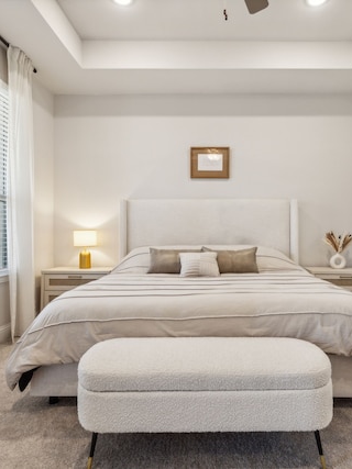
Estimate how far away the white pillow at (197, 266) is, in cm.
310.0
